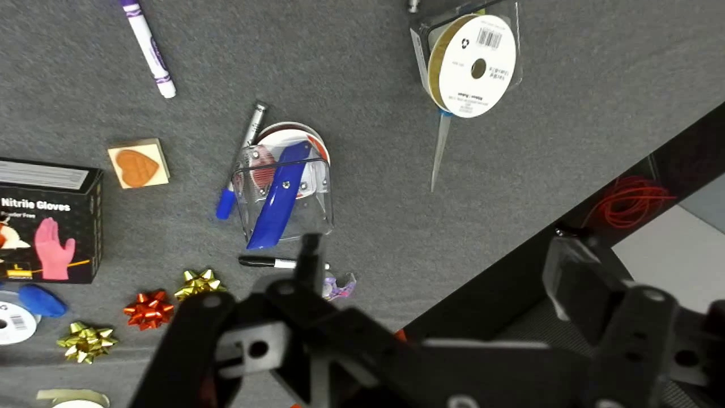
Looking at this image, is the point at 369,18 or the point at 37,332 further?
the point at 37,332

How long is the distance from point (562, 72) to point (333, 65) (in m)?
0.322

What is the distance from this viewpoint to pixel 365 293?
71.3 centimetres

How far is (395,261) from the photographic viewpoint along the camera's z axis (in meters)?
0.688

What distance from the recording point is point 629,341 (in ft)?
0.290

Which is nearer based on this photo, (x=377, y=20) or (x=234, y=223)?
(x=377, y=20)

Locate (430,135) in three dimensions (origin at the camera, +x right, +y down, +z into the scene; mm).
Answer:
(94, -97, 574)

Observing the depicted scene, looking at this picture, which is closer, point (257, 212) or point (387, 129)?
point (257, 212)

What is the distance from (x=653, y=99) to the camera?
64.5 cm

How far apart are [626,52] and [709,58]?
160 millimetres

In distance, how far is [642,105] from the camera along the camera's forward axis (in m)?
0.644

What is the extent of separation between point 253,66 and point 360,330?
43.4 cm

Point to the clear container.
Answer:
(311, 219)

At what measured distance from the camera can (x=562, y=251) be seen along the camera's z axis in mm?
150

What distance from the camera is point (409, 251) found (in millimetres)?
684

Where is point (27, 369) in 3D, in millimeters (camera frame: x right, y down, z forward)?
(-497, 243, 618)

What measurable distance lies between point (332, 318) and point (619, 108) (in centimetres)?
69.6

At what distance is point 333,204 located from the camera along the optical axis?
597 millimetres
